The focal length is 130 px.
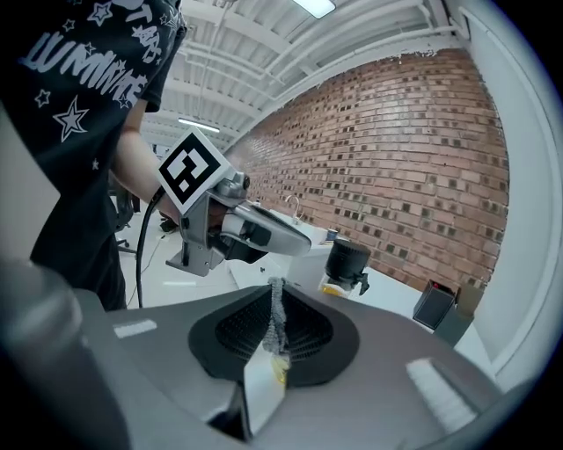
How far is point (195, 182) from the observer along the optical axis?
0.339 feet

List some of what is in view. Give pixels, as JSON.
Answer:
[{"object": "bottle", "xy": [347, 264]}]

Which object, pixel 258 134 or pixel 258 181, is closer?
pixel 258 181

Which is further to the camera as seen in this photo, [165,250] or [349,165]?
[165,250]

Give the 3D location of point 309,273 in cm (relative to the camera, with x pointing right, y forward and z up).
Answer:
(16.1, 68.6, -29.1)

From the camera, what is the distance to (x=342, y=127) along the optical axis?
0.87 metres

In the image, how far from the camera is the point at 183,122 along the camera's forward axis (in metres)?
2.83

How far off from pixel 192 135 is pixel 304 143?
1.37 m

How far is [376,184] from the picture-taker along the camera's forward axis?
0.69 metres

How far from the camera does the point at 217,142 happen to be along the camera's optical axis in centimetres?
433.1

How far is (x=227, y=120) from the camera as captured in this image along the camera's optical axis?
3.11m

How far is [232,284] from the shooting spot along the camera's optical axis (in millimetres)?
1101

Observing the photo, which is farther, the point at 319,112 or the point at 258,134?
the point at 258,134

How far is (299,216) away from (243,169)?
2066mm

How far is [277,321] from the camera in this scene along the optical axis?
94 millimetres

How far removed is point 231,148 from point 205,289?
14.400 ft

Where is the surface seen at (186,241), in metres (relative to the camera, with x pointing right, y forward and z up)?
(-0.102, 0.127, -0.023)

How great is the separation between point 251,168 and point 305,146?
1380 millimetres
